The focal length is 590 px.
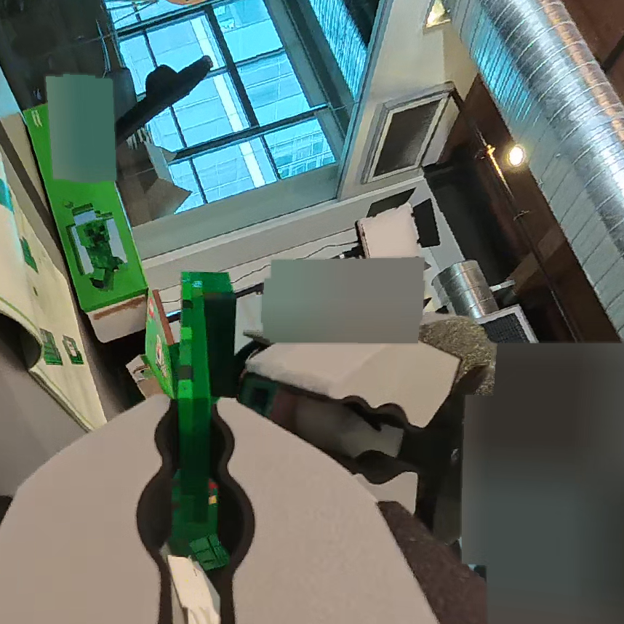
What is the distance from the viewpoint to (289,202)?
16.638 ft

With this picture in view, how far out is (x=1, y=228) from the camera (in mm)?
284

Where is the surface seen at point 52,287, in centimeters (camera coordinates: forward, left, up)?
(45.4, 21.2, 1.8)

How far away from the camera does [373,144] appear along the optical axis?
4.620 metres

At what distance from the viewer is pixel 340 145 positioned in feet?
18.289

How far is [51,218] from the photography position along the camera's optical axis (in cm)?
62.9

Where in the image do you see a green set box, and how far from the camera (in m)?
(94, 228), 0.632 m

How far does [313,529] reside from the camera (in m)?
0.086

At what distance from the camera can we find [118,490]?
0.088 metres

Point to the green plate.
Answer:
(204, 372)

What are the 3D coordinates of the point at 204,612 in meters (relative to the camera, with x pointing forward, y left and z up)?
(0.639, 0.131, -0.365)

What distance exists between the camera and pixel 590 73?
319.6cm
